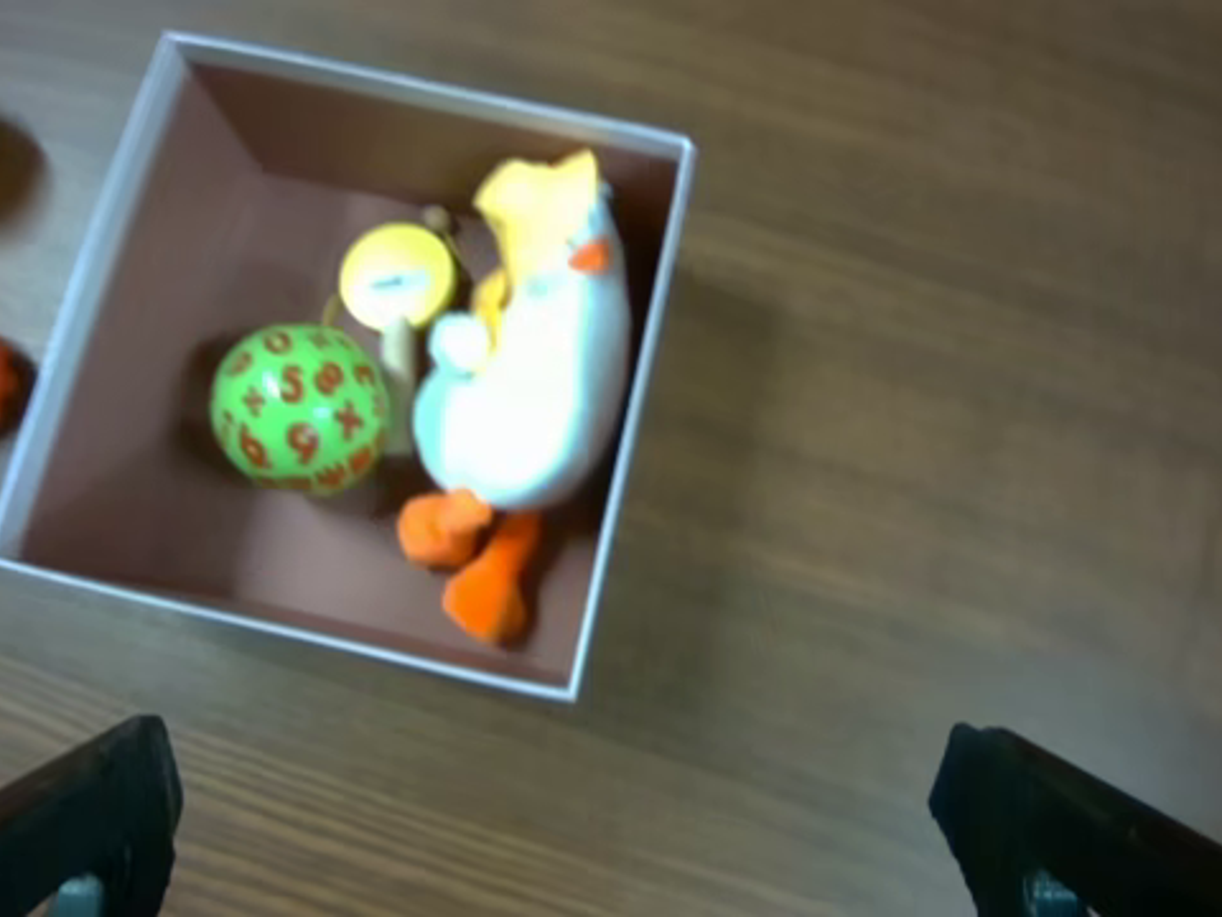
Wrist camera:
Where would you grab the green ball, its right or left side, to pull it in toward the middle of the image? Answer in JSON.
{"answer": "right"}
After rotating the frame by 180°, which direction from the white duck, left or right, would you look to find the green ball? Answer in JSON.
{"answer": "right"}
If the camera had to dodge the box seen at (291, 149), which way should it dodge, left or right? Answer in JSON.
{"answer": "right"}
